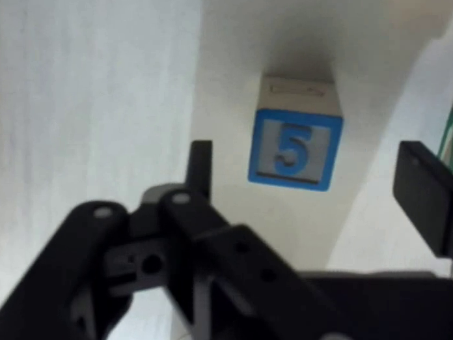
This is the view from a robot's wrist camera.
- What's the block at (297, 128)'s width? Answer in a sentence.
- The span of the block at (297, 128) from edge to edge is 1.1 inches.
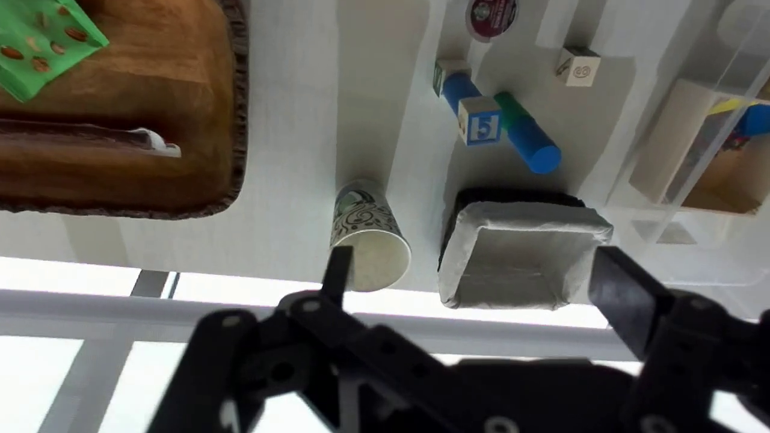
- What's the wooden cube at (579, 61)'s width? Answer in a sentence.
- The span of the wooden cube at (579, 61) from edge to edge is 1.5 inches.
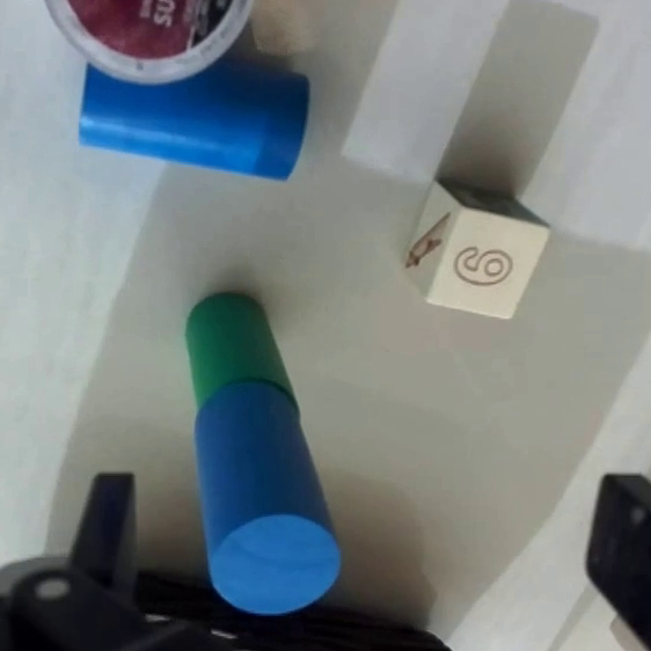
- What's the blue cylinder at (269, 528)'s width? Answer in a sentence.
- The span of the blue cylinder at (269, 528) from edge to edge is 1.1 inches.
